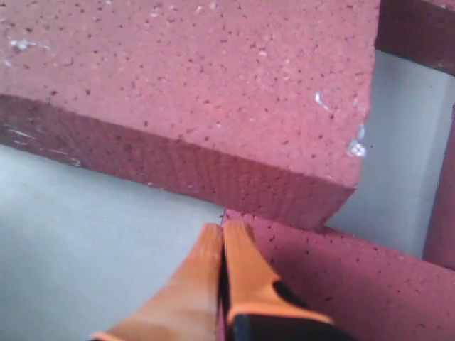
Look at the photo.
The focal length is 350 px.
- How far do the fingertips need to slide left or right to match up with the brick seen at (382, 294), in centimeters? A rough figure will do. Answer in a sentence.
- The sideways correction needed to align the end effector with the brick seen at (382, 294) is 7 centimeters right.
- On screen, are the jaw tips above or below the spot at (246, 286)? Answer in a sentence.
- The jaw tips appear above the spot at (246, 286) in the camera image.
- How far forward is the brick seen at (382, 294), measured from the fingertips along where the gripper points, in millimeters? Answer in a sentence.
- Moving straight along its axis, the tool tip reaches the level of the brick seen at (382, 294) after 15 millimeters.
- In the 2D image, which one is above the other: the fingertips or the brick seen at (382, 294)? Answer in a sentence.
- In the 2D image, the fingertips are above the brick seen at (382, 294).
